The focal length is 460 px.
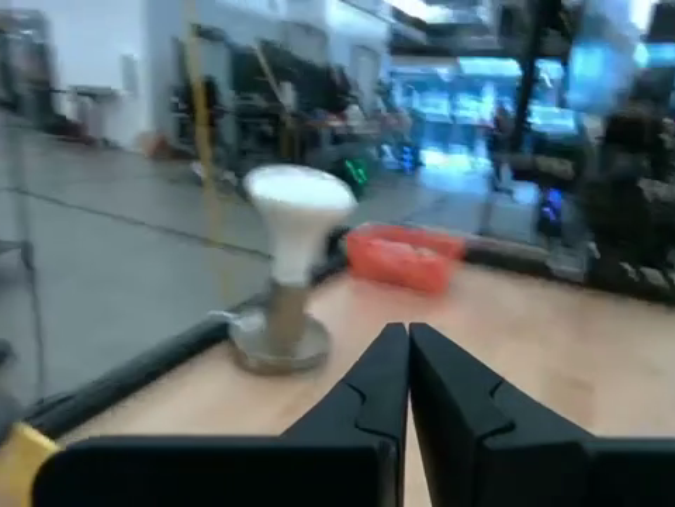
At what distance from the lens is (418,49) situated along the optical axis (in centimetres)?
443.8

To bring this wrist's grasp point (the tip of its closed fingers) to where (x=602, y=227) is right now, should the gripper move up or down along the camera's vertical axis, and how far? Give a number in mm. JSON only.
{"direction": "up", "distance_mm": 59}

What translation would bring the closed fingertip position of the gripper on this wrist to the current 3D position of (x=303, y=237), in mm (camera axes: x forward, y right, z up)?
(300, -46, 34)

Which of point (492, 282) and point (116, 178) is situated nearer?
point (492, 282)

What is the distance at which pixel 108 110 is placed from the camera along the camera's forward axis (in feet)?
16.412

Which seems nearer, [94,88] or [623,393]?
[623,393]

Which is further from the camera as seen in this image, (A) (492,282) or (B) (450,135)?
(B) (450,135)

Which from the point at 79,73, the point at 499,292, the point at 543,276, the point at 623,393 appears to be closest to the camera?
the point at 623,393

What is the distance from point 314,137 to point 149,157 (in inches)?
82.02

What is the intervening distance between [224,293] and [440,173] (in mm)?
2975

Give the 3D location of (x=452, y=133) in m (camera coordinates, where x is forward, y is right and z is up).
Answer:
(4.511, 1.151, 1.202)

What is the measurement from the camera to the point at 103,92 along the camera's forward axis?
493.3 cm

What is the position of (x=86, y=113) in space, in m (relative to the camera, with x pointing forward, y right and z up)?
(5.005, -2.677, 1.496)

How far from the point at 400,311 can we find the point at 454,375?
478 mm

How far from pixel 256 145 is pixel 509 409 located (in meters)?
4.679

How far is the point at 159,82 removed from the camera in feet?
16.144

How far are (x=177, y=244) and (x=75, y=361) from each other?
4.512ft

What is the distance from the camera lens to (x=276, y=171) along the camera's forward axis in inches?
15.39

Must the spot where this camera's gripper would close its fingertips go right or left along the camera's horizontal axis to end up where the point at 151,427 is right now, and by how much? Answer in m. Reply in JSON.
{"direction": "left", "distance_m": 0.153}

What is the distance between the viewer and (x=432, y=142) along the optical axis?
4.600 metres

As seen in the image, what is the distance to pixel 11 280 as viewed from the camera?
2392mm

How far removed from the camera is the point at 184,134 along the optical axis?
501.9 centimetres

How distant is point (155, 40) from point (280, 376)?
17.268ft

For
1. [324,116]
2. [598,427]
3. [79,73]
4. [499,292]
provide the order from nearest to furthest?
[598,427] → [499,292] → [324,116] → [79,73]

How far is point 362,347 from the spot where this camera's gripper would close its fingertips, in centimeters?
36.4

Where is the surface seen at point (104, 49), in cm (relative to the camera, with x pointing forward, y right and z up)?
(479.6, -238.2, 208.6)

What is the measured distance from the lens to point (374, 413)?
63 millimetres
